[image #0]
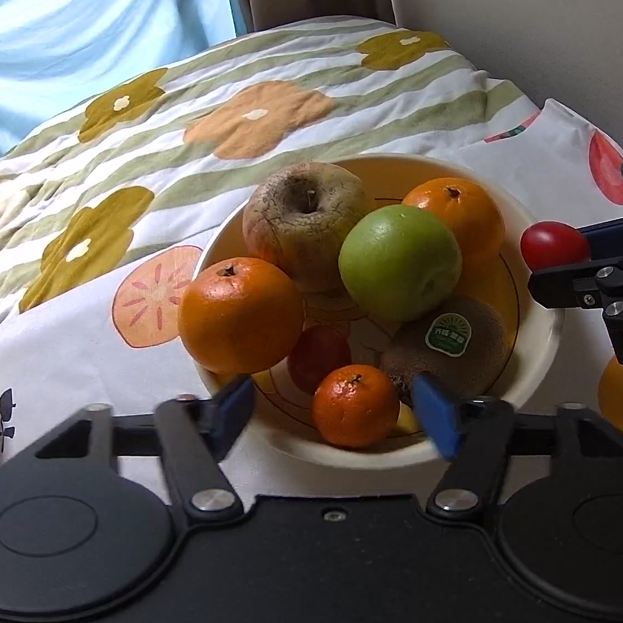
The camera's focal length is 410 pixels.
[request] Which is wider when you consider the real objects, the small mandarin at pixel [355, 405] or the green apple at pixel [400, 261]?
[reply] The green apple.
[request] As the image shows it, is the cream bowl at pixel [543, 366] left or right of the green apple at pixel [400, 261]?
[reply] Right.
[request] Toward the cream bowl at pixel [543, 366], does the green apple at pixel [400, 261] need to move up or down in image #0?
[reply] Down.
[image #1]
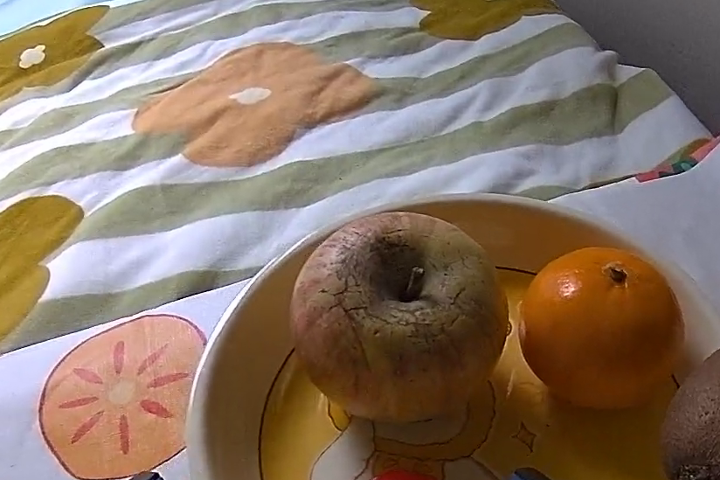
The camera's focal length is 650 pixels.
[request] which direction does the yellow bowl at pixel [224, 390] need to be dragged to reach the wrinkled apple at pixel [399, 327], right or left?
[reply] Right.
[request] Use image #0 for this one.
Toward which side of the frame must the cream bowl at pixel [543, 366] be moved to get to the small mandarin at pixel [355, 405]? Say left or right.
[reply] Left.
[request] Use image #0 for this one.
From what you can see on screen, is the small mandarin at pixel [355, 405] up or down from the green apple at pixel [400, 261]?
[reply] Down.
